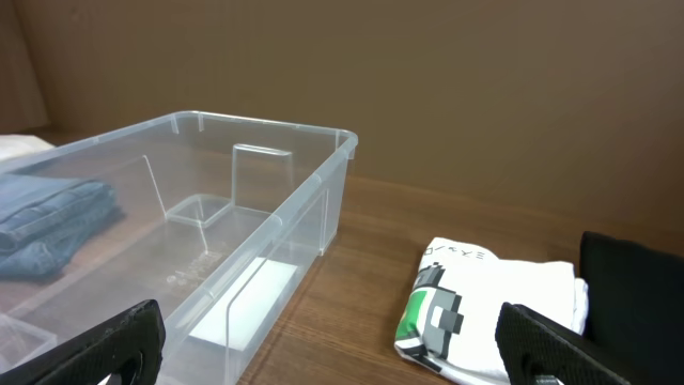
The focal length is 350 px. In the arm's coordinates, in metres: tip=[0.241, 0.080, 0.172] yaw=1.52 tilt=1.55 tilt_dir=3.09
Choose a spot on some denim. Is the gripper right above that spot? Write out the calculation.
Denim: at (56, 212)
Where the gripper would land: below the picture
Offset right in the picture ≈ -0.288 m
Offset up in the picture ≈ 0.238 m
Picture right, in the arm's axes = (cos(yaw), sin(yaw)) = (cos(1.52), sin(1.52)) = (0.051, 0.999)
Picture up, in the arm's axes = (-sin(yaw), cos(yaw)) = (-0.999, 0.051)
Move = offset right · picture right + offset up · picture up = -0.288 · (0.051, 0.999) + 0.238 · (-0.999, 0.051) = (-0.252, -0.276) m
Target = tip + move = (0.241, 0.080) + (-0.252, -0.276) = (-0.011, -0.196) m
Length of the move = √((-0.252)² + (-0.276)²) = 0.374 m
Lined up (within 0.02 m)? 0.374 ≥ 0.02, so no
